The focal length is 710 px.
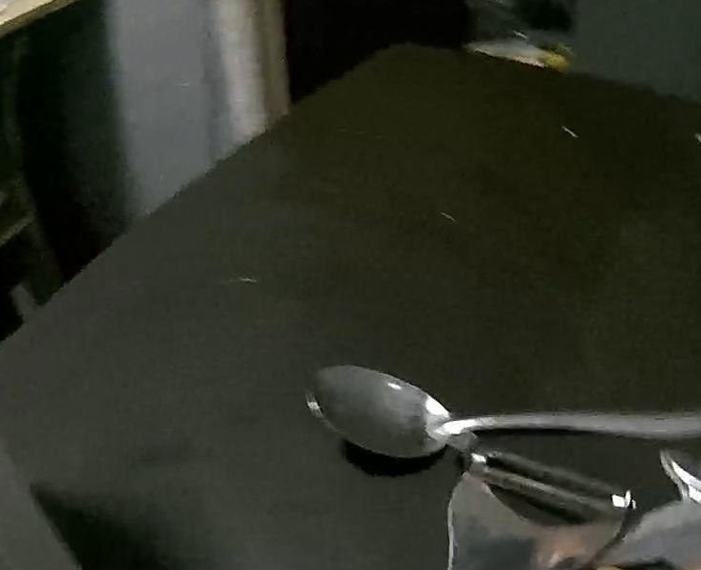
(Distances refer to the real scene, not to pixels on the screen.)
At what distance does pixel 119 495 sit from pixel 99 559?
2.7 centimetres

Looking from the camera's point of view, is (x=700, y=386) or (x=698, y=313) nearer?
(x=700, y=386)

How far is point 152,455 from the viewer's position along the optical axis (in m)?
0.252

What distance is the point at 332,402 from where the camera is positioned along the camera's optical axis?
25.9 centimetres

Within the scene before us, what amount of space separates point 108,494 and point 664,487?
19.8 centimetres

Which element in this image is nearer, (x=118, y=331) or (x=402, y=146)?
(x=118, y=331)

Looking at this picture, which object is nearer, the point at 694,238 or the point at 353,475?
the point at 353,475

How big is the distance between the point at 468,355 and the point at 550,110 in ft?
0.818

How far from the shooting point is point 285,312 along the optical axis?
0.309m

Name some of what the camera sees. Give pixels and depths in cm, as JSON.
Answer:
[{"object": "black table", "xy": [518, 249], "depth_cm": 33.4}]

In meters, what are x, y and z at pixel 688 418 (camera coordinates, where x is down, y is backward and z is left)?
(0.046, -0.244, -0.128)

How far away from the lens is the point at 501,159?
40.6 centimetres

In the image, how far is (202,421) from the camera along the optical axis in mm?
263

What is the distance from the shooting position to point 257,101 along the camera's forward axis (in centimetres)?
102.1

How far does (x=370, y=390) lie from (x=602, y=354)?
9.6cm

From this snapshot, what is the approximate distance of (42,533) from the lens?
16.4 centimetres

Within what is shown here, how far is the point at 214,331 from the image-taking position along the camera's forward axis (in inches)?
11.94

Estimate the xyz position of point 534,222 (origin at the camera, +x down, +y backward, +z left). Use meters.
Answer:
(-0.034, -0.352, -0.091)
